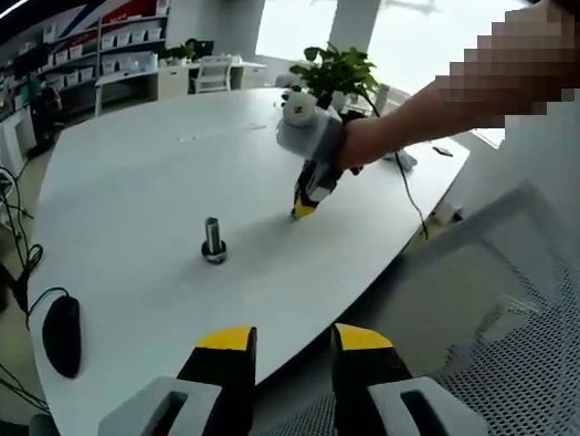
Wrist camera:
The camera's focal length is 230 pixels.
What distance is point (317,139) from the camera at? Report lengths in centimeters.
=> about 27.2 cm
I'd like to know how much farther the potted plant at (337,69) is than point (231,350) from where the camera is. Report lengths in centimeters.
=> about 83.5 cm
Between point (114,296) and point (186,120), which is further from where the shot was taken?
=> point (186,120)
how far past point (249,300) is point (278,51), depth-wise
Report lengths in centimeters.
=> about 326.5 cm
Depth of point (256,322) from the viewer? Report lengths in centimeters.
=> about 26.5 cm
